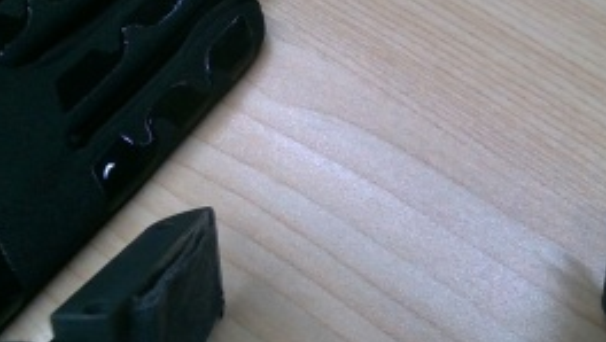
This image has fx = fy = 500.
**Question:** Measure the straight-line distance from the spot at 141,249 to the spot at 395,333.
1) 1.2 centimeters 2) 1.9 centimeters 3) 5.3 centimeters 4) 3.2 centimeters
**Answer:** 3

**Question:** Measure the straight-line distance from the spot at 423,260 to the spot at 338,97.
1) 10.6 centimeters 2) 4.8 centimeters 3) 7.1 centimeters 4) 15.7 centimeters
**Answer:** 2

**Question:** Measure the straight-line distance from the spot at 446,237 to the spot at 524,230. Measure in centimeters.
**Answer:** 1.8 centimeters.

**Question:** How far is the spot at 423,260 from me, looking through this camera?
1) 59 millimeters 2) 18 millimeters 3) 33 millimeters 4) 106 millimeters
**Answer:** 4

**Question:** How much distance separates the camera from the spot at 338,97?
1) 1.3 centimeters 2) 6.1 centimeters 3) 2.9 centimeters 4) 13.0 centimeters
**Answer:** 4

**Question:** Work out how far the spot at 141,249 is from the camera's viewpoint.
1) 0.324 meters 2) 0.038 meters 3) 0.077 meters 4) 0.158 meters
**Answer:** 3

